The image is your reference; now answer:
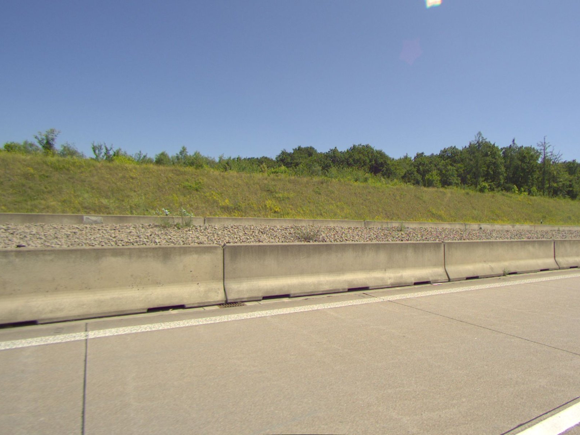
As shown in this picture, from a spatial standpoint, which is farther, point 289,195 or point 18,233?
point 289,195

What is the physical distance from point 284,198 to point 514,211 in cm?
4138

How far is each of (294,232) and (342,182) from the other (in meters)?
36.2

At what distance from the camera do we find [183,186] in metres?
33.2

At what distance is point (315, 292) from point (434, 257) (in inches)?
150

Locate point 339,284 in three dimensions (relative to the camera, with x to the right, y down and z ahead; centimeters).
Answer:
(107, 139, 763)

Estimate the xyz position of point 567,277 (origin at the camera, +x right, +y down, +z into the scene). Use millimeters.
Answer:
(7810, 1631, 9663)

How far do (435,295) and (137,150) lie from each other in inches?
2248

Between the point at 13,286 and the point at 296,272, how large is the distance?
14.8ft

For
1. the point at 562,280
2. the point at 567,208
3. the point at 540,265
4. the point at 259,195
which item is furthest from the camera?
the point at 567,208

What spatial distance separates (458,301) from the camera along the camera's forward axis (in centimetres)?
664

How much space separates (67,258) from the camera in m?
5.47

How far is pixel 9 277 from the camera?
512cm

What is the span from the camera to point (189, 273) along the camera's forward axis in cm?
630

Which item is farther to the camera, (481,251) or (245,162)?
(245,162)

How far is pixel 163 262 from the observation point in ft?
19.9

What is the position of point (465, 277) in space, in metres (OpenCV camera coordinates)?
(4.74, 1.57, 9.39)

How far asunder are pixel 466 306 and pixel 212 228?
19.9ft

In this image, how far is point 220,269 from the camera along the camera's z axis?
6.59m

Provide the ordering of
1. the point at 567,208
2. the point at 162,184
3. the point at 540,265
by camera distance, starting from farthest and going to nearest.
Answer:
the point at 567,208 → the point at 162,184 → the point at 540,265

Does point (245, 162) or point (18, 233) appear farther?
point (245, 162)

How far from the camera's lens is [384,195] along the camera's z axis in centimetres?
4535

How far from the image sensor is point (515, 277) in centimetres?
957
